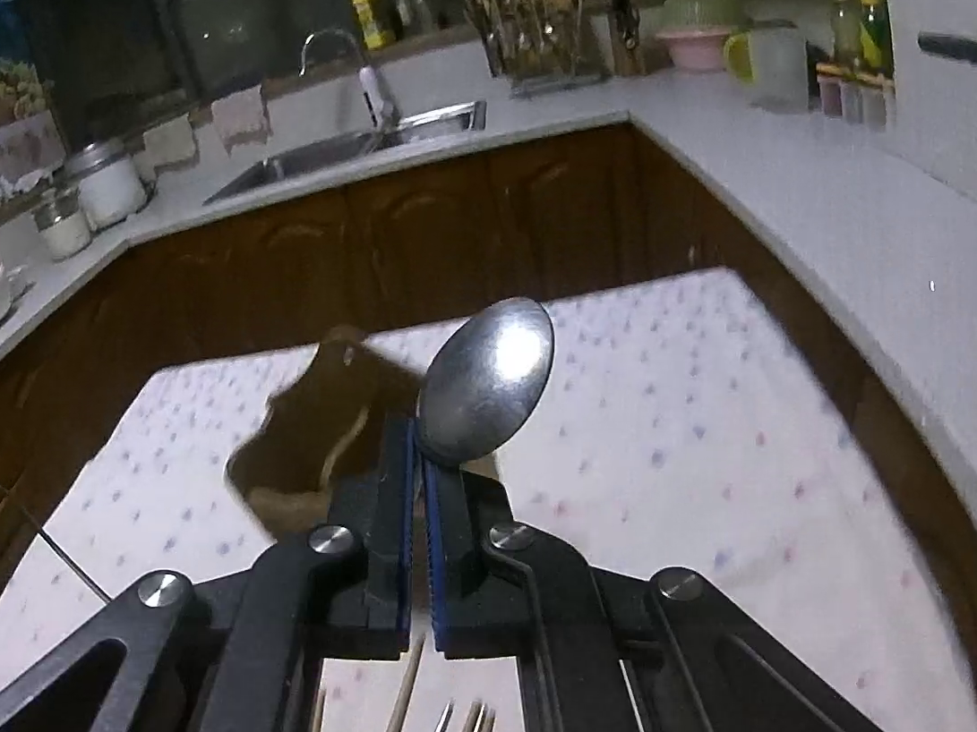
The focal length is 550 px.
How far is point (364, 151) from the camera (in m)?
1.507
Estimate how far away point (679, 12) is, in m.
1.334
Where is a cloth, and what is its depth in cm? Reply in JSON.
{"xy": [684, 438], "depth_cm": 38.5}
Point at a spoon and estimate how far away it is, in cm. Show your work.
Position in the image: (485, 381)
Edge pixels: (420, 447), (549, 318)
Span in pixels = sqrt((549 - 420)^2 + (447 - 318)^2) = 182 px
True span ≈ 3.6 cm
Distance from the camera = focal length * true span / span in pixels = 550 * 3.6 / 182 = 10.9 cm
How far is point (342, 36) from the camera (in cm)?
164.8
